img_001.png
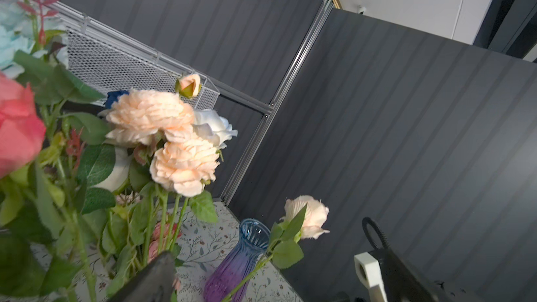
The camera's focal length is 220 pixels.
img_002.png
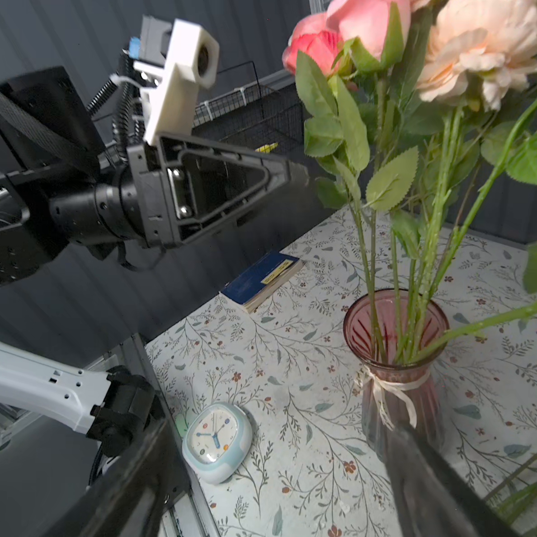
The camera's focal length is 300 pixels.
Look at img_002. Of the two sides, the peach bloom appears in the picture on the right.
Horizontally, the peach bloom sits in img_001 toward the left.
